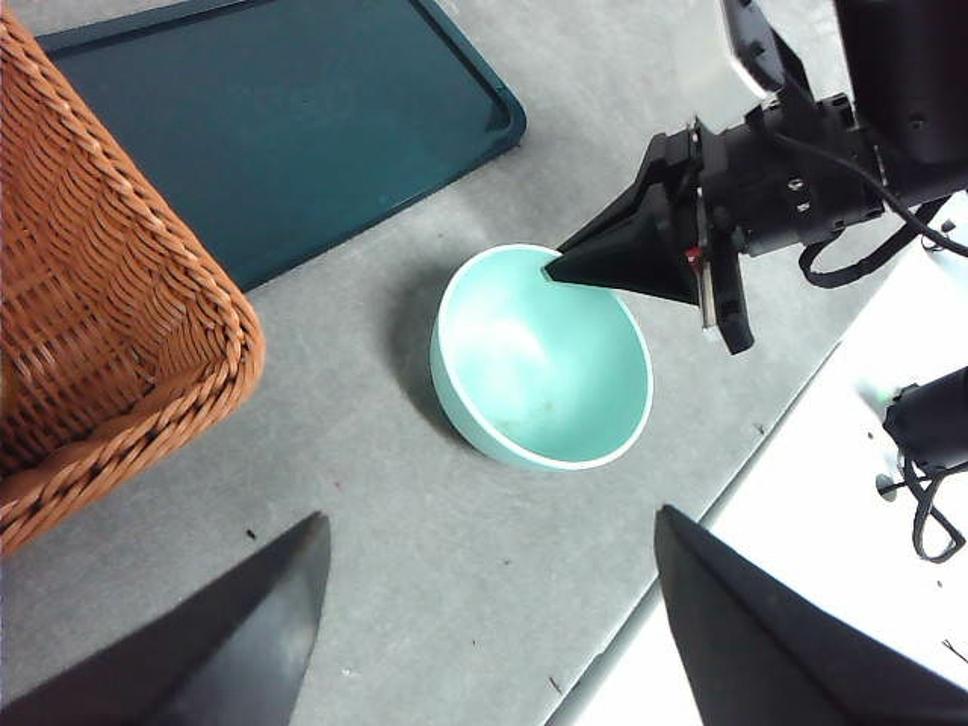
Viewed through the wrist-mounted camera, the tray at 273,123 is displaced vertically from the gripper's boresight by six centimetres up.
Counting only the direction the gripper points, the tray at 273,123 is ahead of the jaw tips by thirty centimetres.
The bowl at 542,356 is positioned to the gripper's right.
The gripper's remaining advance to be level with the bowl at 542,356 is twenty-six centimetres.
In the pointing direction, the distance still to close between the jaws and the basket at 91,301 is eighteen centimetres.
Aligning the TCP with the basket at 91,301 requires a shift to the left.
